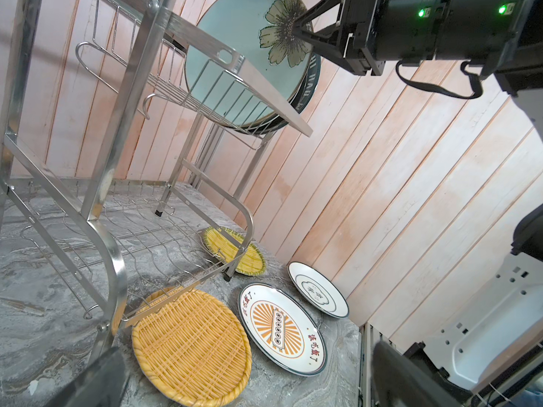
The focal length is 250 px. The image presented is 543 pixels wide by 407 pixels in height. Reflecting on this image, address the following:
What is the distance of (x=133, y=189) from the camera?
61.9 cm

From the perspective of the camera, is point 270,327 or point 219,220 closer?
point 270,327

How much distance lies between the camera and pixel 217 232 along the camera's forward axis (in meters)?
0.645

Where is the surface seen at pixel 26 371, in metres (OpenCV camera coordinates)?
(-0.241, 0.154, 0.215)

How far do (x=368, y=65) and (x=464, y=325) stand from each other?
381 millimetres

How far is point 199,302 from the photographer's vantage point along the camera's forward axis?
15.82 inches

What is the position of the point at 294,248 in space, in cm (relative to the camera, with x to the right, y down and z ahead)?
(7.3, 14.4, 84.0)

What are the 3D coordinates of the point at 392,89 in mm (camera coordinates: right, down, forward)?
(327, -290, 736)

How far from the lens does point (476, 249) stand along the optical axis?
2.247ft

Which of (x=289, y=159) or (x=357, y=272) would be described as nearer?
(x=357, y=272)

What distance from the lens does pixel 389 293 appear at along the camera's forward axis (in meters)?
0.752

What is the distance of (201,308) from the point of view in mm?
397

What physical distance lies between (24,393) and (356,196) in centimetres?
76.7

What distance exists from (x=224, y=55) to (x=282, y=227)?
2.295 feet

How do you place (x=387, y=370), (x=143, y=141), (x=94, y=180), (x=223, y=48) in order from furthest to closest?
1. (x=143, y=141)
2. (x=94, y=180)
3. (x=223, y=48)
4. (x=387, y=370)

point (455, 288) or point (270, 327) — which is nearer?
point (270, 327)

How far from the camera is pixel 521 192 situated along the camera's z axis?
65.3 centimetres

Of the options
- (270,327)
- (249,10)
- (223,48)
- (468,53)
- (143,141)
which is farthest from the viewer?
(143,141)

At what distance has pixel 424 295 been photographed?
724 millimetres

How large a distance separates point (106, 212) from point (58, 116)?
19.9cm

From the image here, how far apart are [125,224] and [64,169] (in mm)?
198

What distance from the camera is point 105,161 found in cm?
20.4

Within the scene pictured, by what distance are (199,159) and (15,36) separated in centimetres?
68.1
